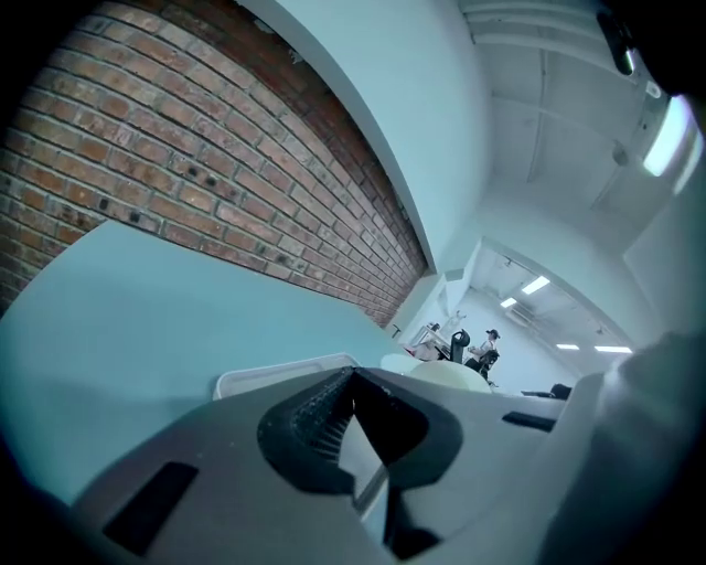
### Guess how far the point at (365,274) is from the lens. Tell me briefly.
The depth is 1.085 m.

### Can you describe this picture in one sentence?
A wide-angle view past a gripper's dark jaws shows a pale tabletop beside a brick wall, with a white-walled room, ceiling lights and a person in a dark cap in the background.

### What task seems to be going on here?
A gripper is being held over a table, perhaps to handle the pale items on it, but the exact task isn't clear.

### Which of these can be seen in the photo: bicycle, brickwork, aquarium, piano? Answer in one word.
Brickwork

### What's farther from the viewpoint: the point near (275,373) or the point at (423,297)? Tell me briefly.
The point at (423,297) is the farther one.

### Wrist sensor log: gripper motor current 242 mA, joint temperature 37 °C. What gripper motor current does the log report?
242 mA

### Could you check which is nearer to the camera, the point at (247,213) or the point at (438,191)? Tell me briefly.
The point at (247,213) is in front.

